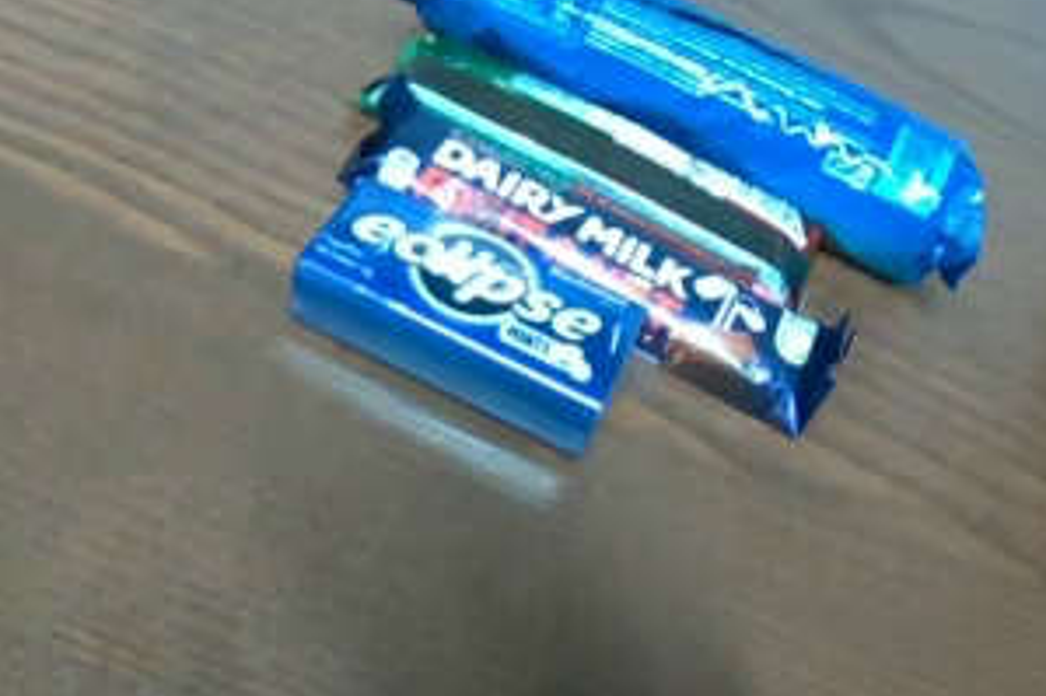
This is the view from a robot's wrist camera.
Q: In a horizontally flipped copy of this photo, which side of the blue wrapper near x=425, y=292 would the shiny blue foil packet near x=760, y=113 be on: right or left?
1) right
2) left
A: 2
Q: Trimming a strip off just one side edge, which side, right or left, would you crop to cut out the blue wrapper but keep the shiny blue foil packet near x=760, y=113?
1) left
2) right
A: 1
